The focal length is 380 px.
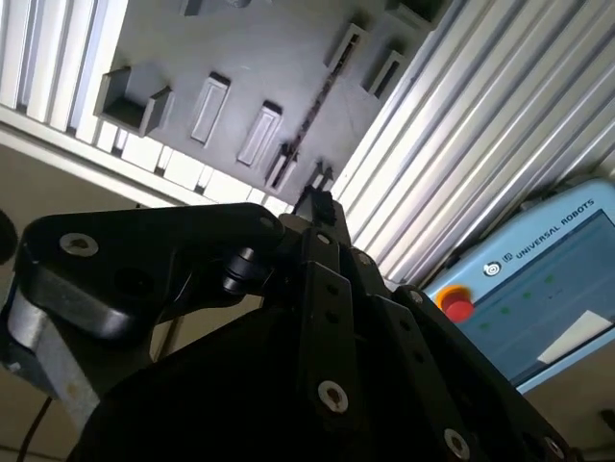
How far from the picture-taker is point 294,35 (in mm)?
288

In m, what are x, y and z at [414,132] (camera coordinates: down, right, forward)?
(-0.087, 0.096, 0.337)

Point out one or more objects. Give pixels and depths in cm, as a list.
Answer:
- ram (309, 113): 31.8 cm

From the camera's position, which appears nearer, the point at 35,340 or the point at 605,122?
the point at 35,340

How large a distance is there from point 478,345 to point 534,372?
0.338 ft

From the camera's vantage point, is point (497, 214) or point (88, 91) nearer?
point (88, 91)

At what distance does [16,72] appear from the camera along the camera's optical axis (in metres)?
0.304

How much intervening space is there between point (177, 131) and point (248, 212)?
9.64 inches

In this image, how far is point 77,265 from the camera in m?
0.068

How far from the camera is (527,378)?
0.469 metres

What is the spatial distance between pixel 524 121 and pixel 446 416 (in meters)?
0.340

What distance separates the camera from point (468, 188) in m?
0.367

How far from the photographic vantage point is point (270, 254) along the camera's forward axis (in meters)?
0.107

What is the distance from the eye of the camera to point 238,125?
0.322m

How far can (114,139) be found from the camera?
334mm

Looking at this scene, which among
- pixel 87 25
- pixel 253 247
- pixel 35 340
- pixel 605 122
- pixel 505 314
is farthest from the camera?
pixel 505 314

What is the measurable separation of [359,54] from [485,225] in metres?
0.215

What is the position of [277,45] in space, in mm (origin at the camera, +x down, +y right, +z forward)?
(-142, -23, 292)
